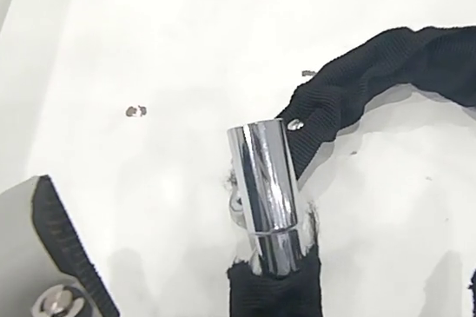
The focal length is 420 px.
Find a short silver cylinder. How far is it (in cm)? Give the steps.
Location: (278, 221)
Edge pixels: (259, 121), (287, 273)
Span in the image = sqrt((287 - 259)^2 + (273 - 121)^2) = 155 px
True span: about 4.6 cm
Depth = focal length * true span / span in the image = 420 * 4.6 / 155 = 12.5 cm
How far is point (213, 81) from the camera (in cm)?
18.7
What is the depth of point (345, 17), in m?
0.20
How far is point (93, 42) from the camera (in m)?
0.20
